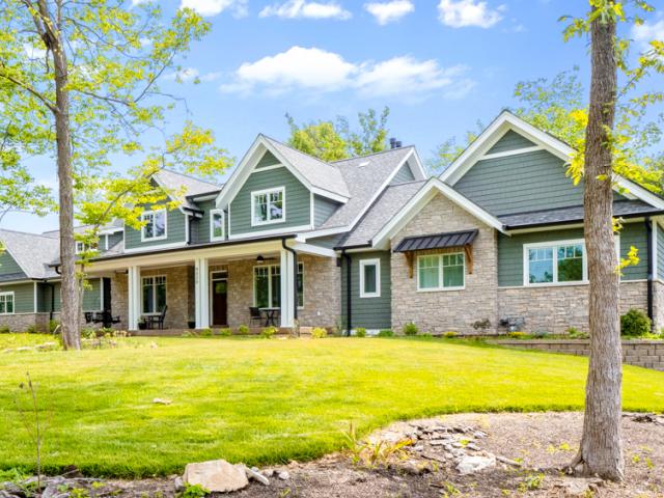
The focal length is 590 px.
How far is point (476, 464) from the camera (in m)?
4.69
